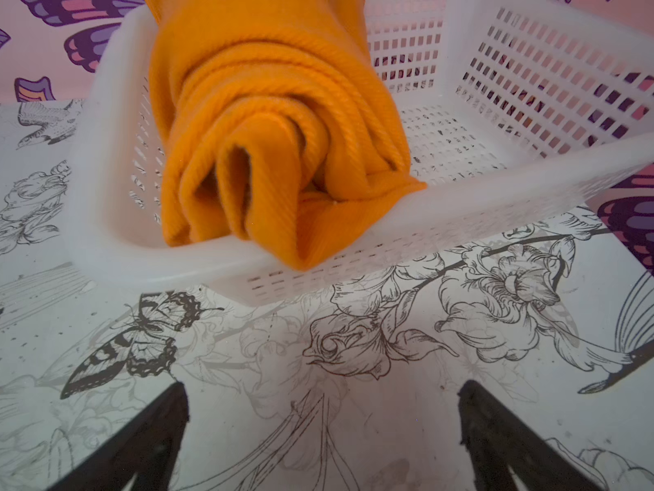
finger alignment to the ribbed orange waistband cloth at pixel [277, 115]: Left by 1.3 cm, then up by 8.3 cm.
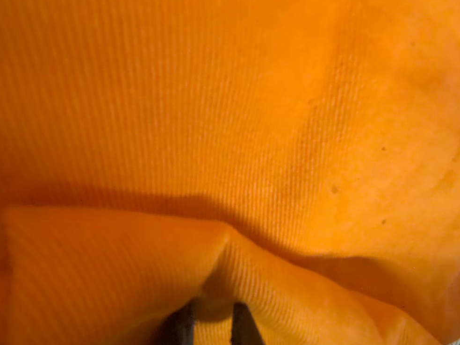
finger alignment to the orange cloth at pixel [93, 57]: Left by 2.3 cm, then up by 7.4 cm.
